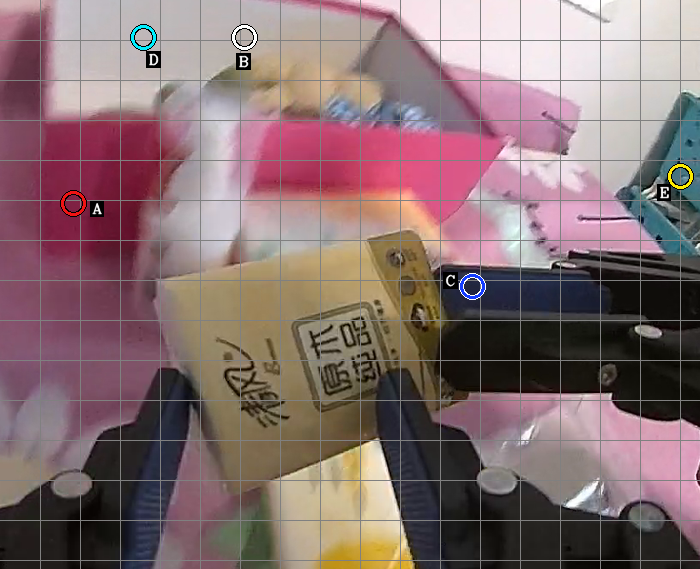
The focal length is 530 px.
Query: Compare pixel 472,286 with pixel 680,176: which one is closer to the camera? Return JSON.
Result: {"result": "pixel 472,286"}
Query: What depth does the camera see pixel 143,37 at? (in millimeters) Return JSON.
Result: {"result_mm": 335}
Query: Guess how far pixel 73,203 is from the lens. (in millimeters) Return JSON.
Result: {"result_mm": 226}
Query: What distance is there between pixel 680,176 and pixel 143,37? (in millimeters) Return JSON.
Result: {"result_mm": 915}
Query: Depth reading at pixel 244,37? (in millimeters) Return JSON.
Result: {"result_mm": 372}
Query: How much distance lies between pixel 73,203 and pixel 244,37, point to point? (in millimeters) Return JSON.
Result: {"result_mm": 219}
